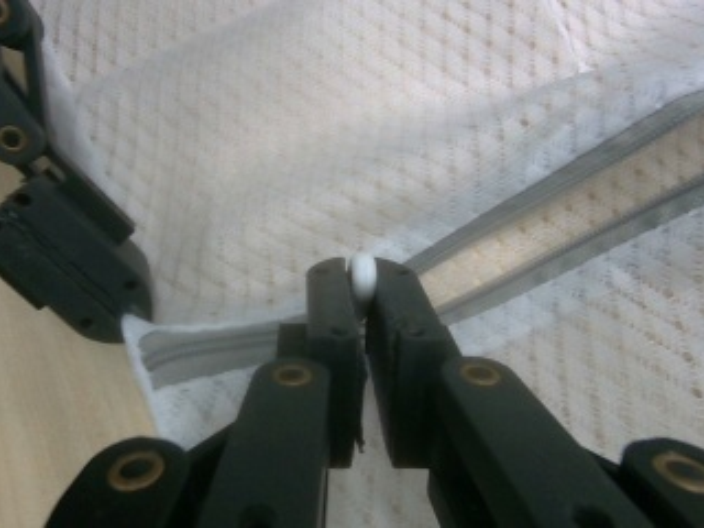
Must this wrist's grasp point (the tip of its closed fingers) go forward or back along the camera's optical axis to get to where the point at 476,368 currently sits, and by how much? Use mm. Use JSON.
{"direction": "back", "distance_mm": 42}

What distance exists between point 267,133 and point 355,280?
7.2cm

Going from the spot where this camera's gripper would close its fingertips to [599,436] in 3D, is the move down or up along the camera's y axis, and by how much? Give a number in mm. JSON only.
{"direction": "down", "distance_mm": 36}

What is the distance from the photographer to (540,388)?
12.5cm

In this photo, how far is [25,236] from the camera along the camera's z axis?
0.093m

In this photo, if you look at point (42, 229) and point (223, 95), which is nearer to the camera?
point (42, 229)

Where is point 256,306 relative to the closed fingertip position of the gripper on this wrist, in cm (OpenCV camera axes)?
(-2.6, 0.5, 1.7)

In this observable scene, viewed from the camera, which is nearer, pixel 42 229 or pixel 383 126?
pixel 42 229

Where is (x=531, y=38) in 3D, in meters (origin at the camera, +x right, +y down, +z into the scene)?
(0.052, -0.066, 0.145)

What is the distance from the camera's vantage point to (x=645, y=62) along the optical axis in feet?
0.464

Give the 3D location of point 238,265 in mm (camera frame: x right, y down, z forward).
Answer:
(-32, 0, 133)

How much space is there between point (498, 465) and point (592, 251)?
0.316 feet

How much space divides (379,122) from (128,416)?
0.358 feet

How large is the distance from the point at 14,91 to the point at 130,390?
7.9 cm

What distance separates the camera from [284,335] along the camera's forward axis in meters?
0.081

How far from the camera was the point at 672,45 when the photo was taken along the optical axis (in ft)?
0.470

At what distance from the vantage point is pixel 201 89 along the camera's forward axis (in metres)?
0.147

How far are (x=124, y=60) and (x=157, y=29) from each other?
0.049 feet

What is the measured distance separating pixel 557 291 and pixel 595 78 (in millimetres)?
63

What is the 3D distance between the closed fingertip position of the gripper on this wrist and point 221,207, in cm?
5.0

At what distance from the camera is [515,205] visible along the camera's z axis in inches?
5.29

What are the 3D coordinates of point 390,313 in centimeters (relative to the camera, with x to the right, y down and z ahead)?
(0.6, 0.8, 7.9)

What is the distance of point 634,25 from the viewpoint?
145 millimetres

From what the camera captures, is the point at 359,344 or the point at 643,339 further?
the point at 643,339

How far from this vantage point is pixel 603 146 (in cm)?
13.6
